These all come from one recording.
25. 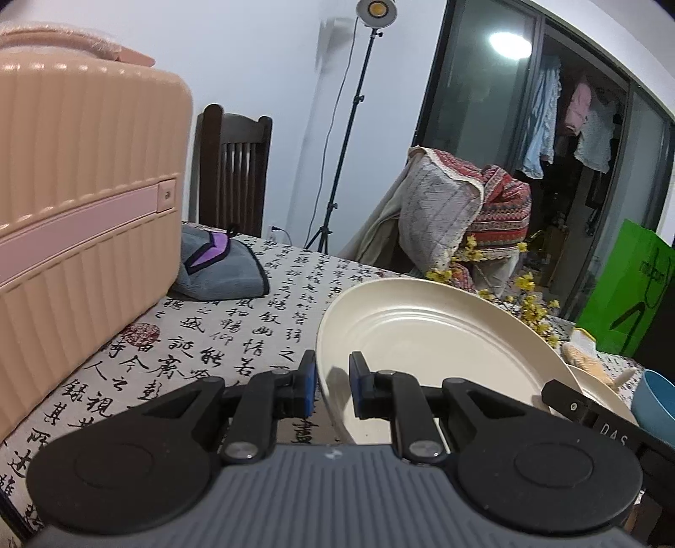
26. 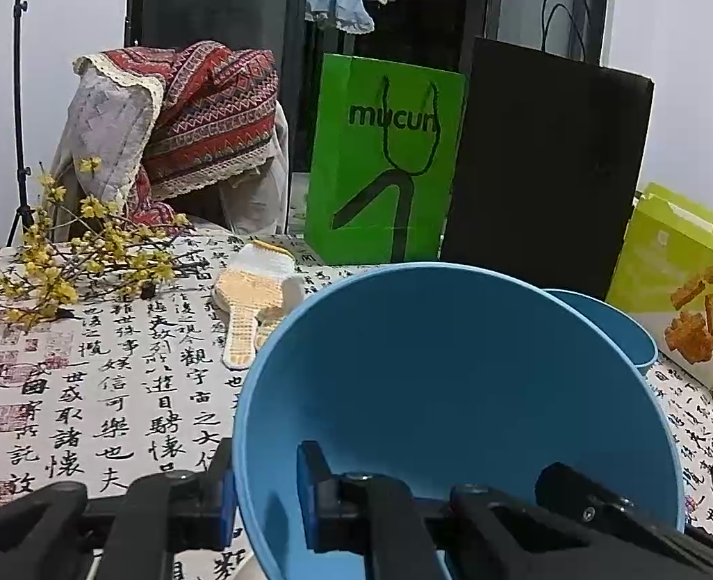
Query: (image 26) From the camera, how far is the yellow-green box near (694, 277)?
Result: 0.577 m
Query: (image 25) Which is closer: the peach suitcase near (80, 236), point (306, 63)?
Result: the peach suitcase near (80, 236)
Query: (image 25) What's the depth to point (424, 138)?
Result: 1.717 m
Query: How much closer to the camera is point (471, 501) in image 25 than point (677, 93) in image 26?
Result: 2.364 m
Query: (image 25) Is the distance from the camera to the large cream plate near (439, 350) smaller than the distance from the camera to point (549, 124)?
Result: yes
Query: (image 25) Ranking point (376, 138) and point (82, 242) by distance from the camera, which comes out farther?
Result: point (376, 138)
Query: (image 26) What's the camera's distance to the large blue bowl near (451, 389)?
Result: 0.211 m
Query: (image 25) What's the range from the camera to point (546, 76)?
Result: 1.813 m
